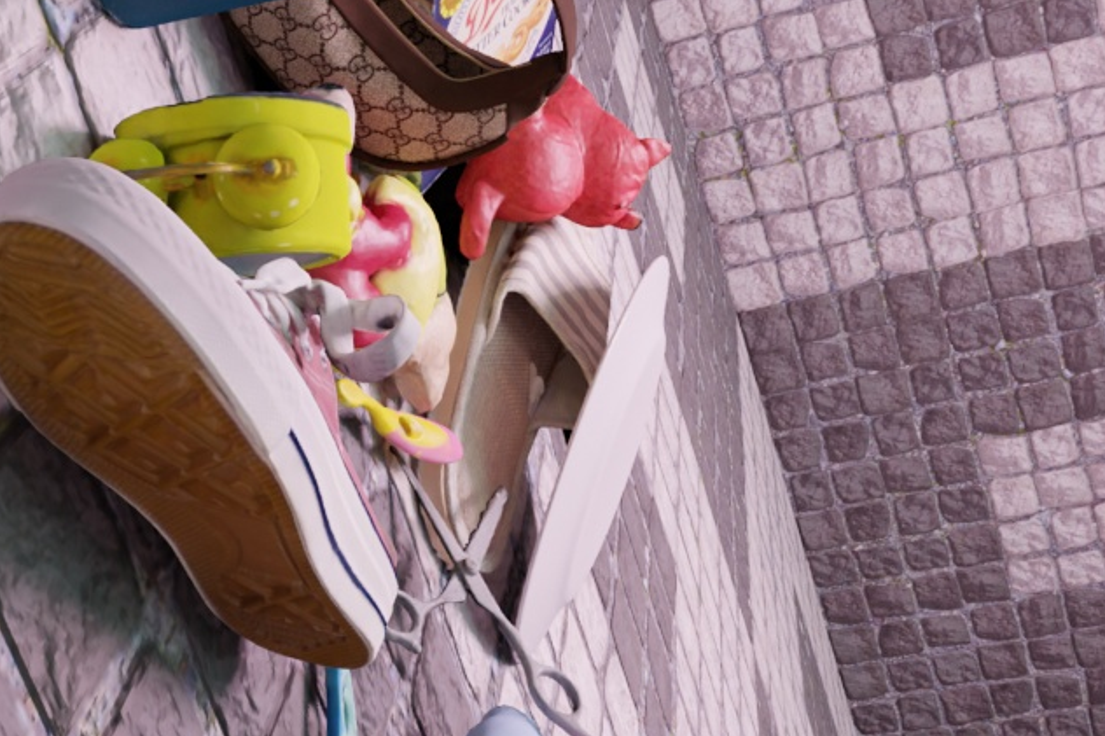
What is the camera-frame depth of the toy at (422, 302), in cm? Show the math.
Edges: (392, 174), (432, 410)
True size parallel to the image plane ≈ 11.8 cm
Apparent size = √((432 - 392)² + (410 - 174)²) = 239 px
Focal length ≈ 1600 px
Distance from the camera = focal length × true size / apparent size = 1600 × 11.8 / 239 = 79.0 cm
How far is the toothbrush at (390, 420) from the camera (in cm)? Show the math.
Edges: (337, 395), (461, 457)
True size parallel to the image plane ≈ 6.4 cm
Apparent size = √((461 - 337)² + (457 - 395)²) = 139 px
Distance from the camera = focal length × true size / apparent size = 1600 × 6.4 / 139 = 73.7 cm
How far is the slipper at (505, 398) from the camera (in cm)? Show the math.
Edges: (532, 225), (465, 540)
True size parallel to the image plane ≈ 17.8 cm
Apparent size = √((532 - 465)² + (540 - 225)²) = 322 px
Distance from the camera = focal length × true size / apparent size = 1600 × 17.8 / 322 = 88.4 cm
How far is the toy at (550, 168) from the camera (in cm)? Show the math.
Edges: (469, 163), (661, 162)
True size parallel to the image plane ≈ 10.4 cm
Apparent size = √((661 - 469)² + (163 - 162)²) = 192 px
Distance from the camera = focal length × true size / apparent size = 1600 × 10.4 / 192 = 86.7 cm
